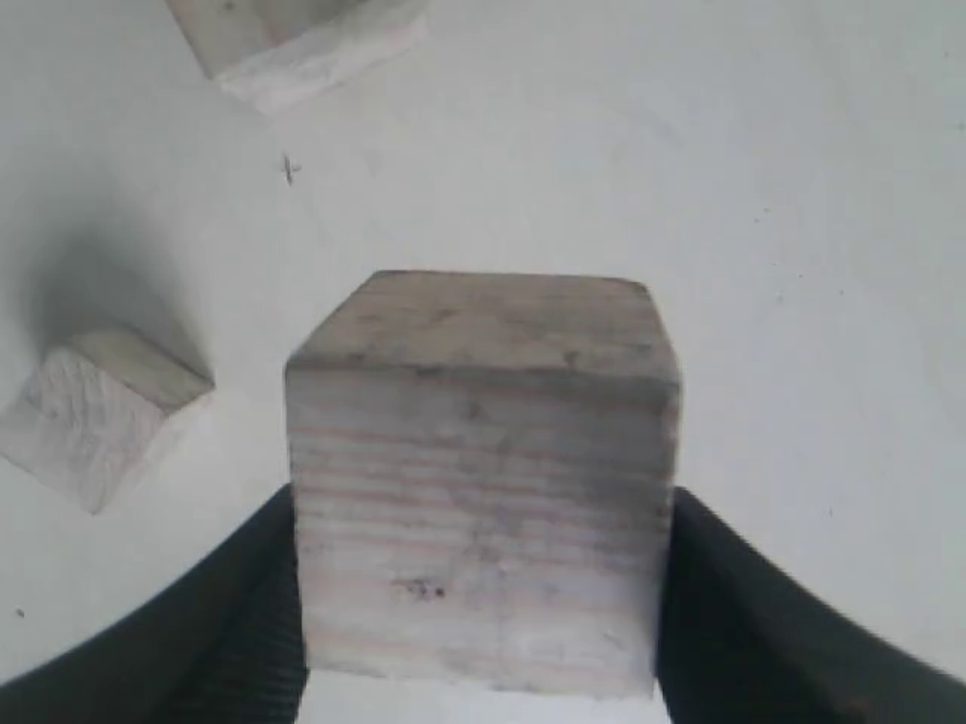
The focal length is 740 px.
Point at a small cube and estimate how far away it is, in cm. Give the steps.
Location: (98, 415)
Opposite edges: (33, 476), (154, 341)
Size in pixels = √((154 − 33)² + (476 − 341)²) = 181 px
Real size ≈ 5.7 cm
Distance from the camera = focal length × real size ÷ size in pixels = 740 × 5.7 ÷ 181 = 23.3 cm
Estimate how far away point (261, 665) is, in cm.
8.8
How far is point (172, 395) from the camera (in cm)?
23.0
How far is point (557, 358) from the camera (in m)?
0.093
